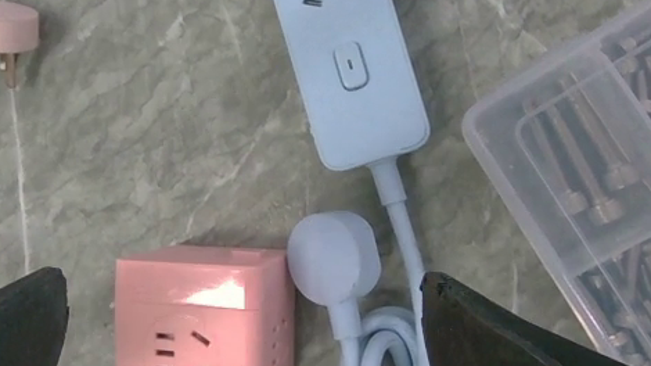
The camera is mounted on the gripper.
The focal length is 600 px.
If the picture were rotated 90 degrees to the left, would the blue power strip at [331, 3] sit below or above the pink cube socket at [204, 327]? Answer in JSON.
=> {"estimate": "above"}
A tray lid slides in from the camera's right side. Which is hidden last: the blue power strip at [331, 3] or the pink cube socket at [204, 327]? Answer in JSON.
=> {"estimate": "the pink cube socket"}
